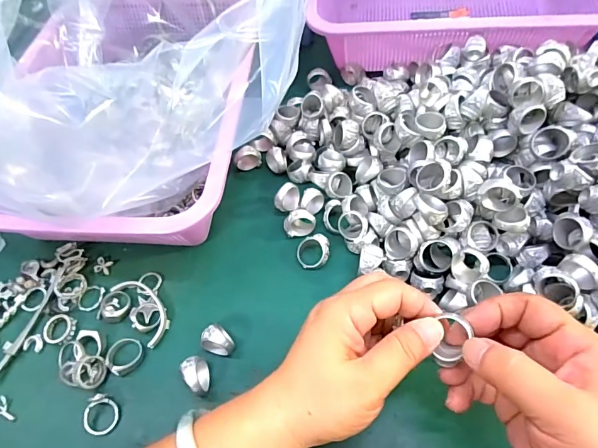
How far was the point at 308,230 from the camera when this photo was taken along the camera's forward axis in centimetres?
36.1

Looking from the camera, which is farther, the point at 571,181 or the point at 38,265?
the point at 38,265

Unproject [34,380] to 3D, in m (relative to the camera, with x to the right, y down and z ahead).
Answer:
(-0.197, 0.117, 0.311)

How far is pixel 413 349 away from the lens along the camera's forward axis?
0.735 ft

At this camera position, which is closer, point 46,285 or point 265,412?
point 265,412

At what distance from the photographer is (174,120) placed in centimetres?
35.6

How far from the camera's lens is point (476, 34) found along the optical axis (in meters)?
0.383

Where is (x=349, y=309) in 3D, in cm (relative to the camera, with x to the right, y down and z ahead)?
(2.8, 4.8, 23.1)

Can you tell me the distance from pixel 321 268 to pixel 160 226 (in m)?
0.133

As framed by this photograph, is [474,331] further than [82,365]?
No

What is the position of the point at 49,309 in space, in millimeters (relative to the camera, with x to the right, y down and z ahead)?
(-202, 70, 337)

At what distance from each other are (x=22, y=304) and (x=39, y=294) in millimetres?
15

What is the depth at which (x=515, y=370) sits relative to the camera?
0.644ft

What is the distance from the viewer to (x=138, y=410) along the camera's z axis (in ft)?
0.979

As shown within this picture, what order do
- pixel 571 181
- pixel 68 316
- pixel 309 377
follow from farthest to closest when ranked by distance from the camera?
pixel 68 316, pixel 571 181, pixel 309 377

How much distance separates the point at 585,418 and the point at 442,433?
0.373ft

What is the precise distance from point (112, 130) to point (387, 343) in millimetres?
270

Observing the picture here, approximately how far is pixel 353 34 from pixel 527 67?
0.552 ft

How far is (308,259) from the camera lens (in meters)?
0.347

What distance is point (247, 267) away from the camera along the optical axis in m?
0.349

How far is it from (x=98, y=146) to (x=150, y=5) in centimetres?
20.1

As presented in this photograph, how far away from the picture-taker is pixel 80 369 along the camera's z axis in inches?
11.70

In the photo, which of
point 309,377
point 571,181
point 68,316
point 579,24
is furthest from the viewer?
point 579,24
